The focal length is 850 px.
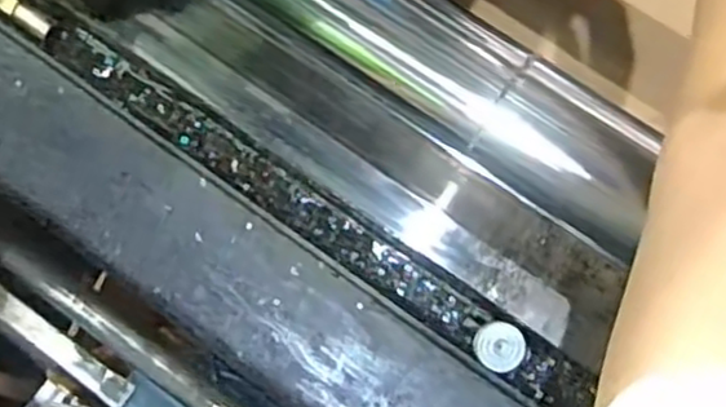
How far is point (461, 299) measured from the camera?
0.536 m

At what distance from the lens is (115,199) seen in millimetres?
559

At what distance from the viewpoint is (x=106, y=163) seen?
56.6 cm

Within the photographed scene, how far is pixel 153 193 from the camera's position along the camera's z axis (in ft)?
1.839

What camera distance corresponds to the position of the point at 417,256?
0.542m

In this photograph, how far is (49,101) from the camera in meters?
0.581

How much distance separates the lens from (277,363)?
0.534m

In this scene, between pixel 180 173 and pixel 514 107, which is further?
pixel 180 173

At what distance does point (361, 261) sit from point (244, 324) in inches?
3.32

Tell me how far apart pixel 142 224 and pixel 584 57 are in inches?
19.52

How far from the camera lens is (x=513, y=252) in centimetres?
53.7

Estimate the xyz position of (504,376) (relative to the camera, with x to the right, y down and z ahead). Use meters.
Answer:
(0.087, 0.106, 0.520)

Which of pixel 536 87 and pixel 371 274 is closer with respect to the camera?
pixel 536 87

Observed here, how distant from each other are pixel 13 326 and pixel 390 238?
22.9cm

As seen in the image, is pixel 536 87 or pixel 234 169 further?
pixel 234 169

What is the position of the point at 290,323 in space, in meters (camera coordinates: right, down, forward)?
(-0.046, 0.076, 0.540)

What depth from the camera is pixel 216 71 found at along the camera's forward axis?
22.68 inches

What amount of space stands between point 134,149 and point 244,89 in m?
0.084

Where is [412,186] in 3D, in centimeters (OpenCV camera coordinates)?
(3.2, -1.1, 54.5)

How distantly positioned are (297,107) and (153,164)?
104 mm

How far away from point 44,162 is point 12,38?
3.76 inches
